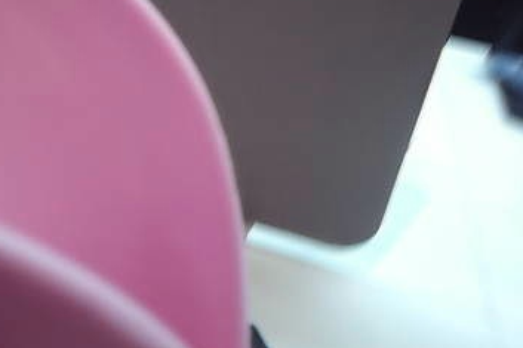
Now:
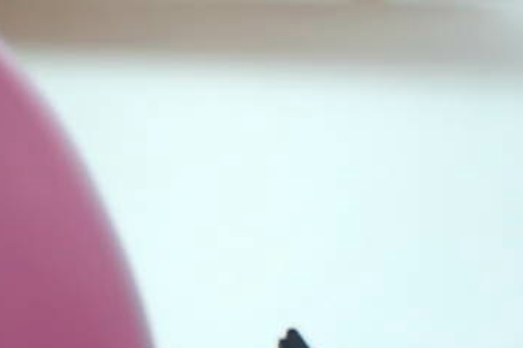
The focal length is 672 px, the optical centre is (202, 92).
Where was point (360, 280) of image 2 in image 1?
out of view
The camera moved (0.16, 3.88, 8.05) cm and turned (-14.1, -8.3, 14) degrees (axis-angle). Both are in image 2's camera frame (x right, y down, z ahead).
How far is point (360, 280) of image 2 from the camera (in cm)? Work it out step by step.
Same point in image 1: out of view, so can't triangulate
Depth by eye: about 26.5 cm
